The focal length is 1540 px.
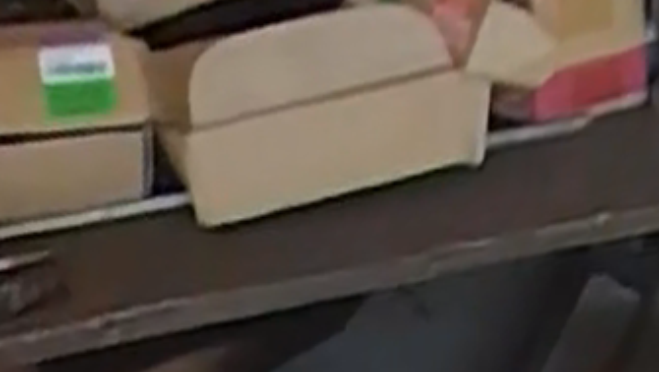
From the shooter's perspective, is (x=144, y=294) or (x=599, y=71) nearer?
(x=144, y=294)

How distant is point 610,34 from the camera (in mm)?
1210

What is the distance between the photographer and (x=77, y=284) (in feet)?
3.407

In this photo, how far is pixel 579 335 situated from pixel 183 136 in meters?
0.517

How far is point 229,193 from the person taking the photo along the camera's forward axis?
3.495 feet

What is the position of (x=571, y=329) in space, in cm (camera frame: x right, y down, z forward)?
(22.5, 13.3, 141.8)

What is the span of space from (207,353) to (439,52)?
688 mm

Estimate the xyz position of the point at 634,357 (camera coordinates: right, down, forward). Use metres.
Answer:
(0.257, 0.144, 1.282)

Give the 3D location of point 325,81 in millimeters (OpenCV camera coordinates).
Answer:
(-3, -72, 1076)

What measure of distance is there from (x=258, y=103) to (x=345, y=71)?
65mm

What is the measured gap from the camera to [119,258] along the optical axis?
1.073 meters

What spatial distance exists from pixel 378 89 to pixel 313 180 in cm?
7.7

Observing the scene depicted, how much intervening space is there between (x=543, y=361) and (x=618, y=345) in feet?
0.562

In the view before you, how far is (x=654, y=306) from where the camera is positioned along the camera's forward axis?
132.8 centimetres

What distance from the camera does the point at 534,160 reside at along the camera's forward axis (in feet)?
3.749

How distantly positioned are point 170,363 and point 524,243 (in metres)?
0.807

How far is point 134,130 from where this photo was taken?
105.1 centimetres

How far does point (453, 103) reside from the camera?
3.534 ft

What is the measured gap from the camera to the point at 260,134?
3.462 ft
